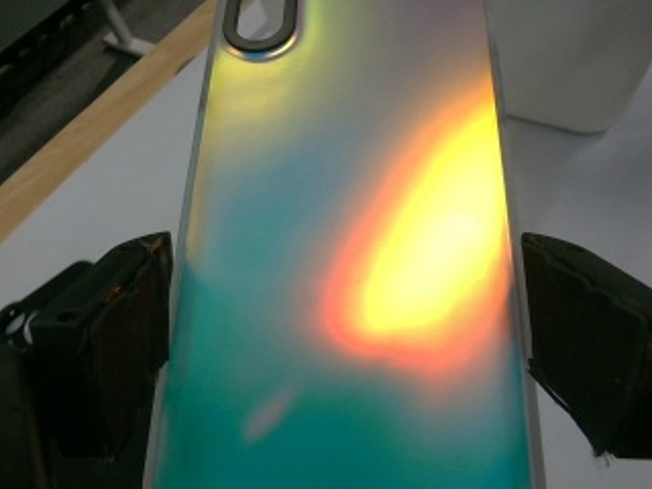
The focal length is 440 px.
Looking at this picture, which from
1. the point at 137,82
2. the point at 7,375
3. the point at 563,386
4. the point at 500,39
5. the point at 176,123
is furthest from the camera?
the point at 137,82

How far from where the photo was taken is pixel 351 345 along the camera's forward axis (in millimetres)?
82

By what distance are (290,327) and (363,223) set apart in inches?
0.99

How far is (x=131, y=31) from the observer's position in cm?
179.5

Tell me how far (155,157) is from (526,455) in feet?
1.120

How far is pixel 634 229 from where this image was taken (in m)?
0.249

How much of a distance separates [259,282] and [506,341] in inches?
1.85

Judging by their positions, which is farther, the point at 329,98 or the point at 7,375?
the point at 329,98

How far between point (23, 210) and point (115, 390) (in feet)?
1.294

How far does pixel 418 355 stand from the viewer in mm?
81

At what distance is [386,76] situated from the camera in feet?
0.328

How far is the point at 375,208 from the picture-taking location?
0.295 ft

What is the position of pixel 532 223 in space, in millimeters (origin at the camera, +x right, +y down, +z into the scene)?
(119, -12, 261)

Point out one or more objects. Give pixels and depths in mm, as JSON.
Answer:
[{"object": "case", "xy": [349, 265], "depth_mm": 86}]

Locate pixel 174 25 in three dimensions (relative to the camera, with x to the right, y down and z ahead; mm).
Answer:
(-620, -893, 1764)

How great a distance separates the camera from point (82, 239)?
0.317 metres

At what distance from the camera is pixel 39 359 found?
62mm

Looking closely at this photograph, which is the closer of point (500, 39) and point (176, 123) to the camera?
point (500, 39)
